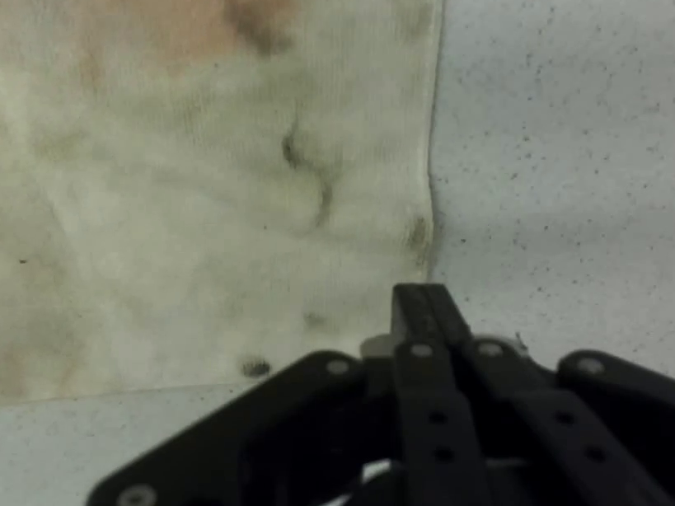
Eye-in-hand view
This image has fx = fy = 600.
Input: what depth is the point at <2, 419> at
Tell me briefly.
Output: Roughly 312 mm.
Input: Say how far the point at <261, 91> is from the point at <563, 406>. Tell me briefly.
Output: approx 171 mm
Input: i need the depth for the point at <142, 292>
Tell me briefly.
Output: 279 mm from the camera.
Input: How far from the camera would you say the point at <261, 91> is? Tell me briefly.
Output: Roughly 233 mm.
